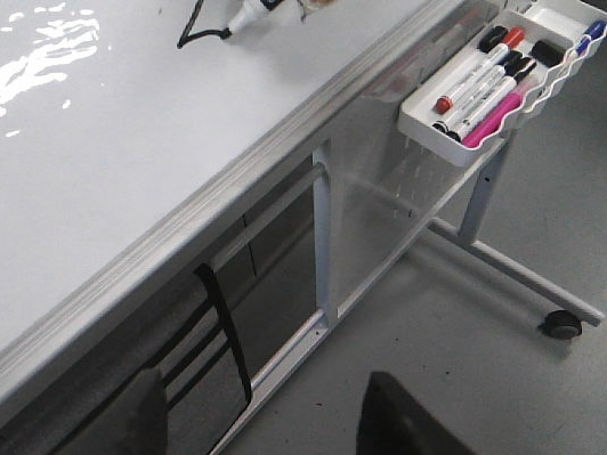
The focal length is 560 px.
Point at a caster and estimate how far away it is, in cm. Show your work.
Position in the image: (560, 325)
Endpoints: (559, 310), (559, 339)
Apparent span = 339 - 310 = 29 px
True span ≈ 5.6 cm
Distance from the camera = focal length · true span / apparent span = 560 · 5.6 / 29 = 108.1 cm
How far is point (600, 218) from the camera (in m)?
1.264
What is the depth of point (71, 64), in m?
0.267
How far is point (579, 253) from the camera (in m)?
1.220
